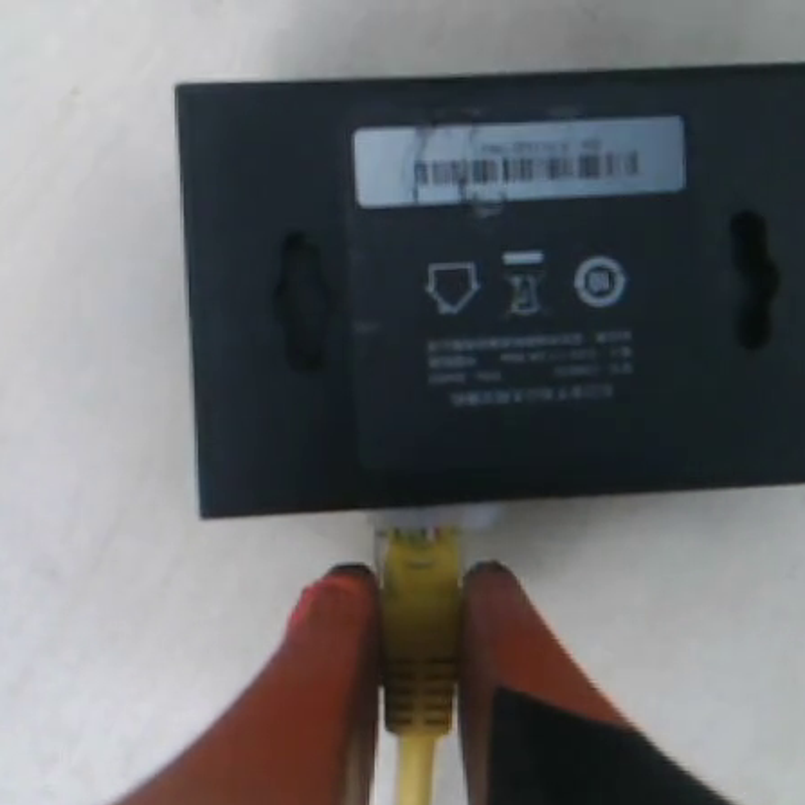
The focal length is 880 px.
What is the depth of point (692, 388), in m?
0.100
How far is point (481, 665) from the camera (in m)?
0.093
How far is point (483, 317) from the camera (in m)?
0.097
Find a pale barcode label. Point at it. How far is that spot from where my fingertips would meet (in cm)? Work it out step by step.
Where the fingertips would meet: pixel (423, 628), depth: about 12.0 cm
Pale barcode label: pixel (407, 166), depth: about 9.7 cm
Ahead = object depth - fingertip depth = 9.7 - 12.0 = -2.3 cm
Right of the fingertips: about -0.2 cm
Down from the fingertips: about -5.6 cm
Distance = sqrt(ahead^2 + right^2 + down^2) = sqrt((-2.3)^2 + (-0.2)^2 + (-5.6)^2) = 6.1 cm
